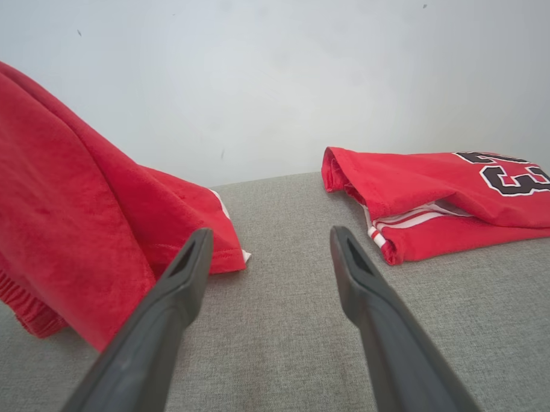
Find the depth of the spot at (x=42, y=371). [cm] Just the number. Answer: 19.1
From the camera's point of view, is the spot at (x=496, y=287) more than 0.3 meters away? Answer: no
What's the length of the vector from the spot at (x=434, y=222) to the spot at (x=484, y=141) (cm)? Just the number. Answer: 44.4
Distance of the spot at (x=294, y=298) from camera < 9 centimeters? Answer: no
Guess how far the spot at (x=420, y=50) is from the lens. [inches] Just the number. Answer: 19.8
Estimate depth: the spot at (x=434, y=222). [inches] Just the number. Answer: 9.6
